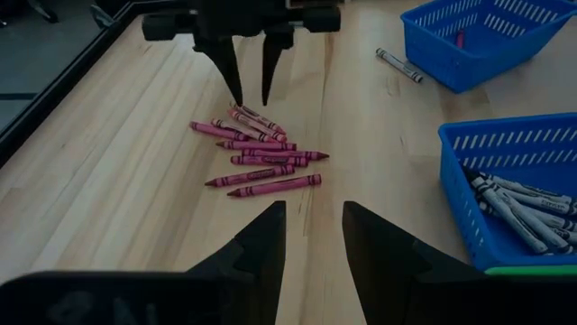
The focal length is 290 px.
TCP-closest the blue tray at 519,148 or the red-brown crayon at 281,171: the red-brown crayon
lateral gap from the gripper to the silver-grey crayon at 481,188: right 14.4 cm
the magenta crayon at 311,180 forward offset from the gripper tips along the approach axis: 16.1 cm
fingers to the silver-grey crayon at 481,188 forward along the gripper's pointing direction: 11.7 cm
